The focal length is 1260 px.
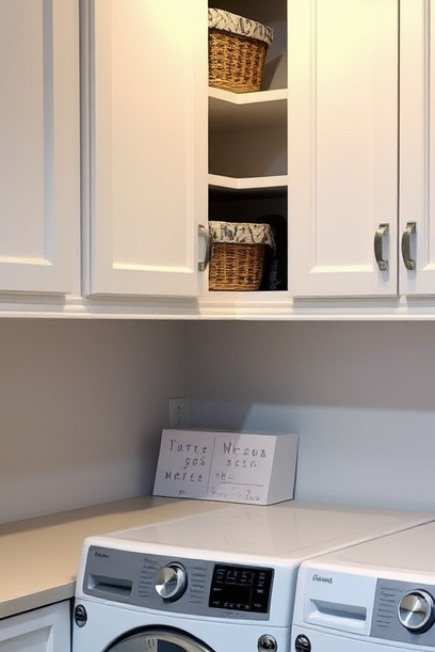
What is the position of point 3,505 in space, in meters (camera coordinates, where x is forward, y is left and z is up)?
(3.04, 0.51, -0.43)

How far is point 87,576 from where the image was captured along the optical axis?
2562 mm

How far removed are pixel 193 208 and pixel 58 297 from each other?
481mm

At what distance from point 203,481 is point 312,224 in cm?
83

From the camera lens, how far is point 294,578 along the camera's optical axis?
7.75 feet

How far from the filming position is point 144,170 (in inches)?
111

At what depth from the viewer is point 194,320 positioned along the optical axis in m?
3.50

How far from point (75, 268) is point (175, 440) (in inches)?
36.8

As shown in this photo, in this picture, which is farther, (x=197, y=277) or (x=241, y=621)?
(x=197, y=277)

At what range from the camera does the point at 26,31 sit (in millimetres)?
2527

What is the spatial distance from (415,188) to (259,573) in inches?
36.7

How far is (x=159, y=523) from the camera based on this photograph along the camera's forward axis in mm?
2860

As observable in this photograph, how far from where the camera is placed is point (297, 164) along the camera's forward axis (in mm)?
2938

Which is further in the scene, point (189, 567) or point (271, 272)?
point (271, 272)

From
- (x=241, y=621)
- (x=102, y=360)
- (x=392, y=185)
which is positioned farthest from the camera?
(x=102, y=360)

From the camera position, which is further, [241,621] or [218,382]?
[218,382]

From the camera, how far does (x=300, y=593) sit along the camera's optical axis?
7.66 ft

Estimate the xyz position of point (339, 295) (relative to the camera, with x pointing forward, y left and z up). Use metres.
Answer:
(2.88, -0.28, 0.07)

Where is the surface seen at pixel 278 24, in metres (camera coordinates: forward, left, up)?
(3.43, -0.17, 0.81)

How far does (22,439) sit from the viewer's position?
3095 millimetres

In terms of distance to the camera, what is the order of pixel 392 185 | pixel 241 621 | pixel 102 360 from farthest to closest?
pixel 102 360, pixel 392 185, pixel 241 621

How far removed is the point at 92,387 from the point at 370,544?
102 centimetres

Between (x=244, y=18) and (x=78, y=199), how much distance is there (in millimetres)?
830
